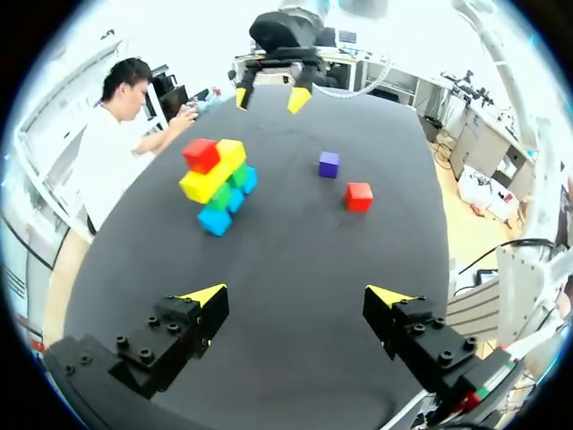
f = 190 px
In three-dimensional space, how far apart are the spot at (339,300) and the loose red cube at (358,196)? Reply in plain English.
Straight-line distance, the spot at (339,300) to the loose red cube at (358,196): 13.6 cm.
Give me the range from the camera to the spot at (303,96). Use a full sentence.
The distance from the camera to the spot at (303,96) is 21.8 cm.
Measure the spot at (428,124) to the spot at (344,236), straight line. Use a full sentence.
The direct distance between the spot at (428,124) and the spot at (344,236) works out to 240.5 cm.
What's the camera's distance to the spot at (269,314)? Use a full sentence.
The spot at (269,314) has a depth from the camera of 19.1 cm.
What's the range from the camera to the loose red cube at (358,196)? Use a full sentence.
Seen from the camera, the loose red cube at (358,196) lies at a depth of 24.3 cm.
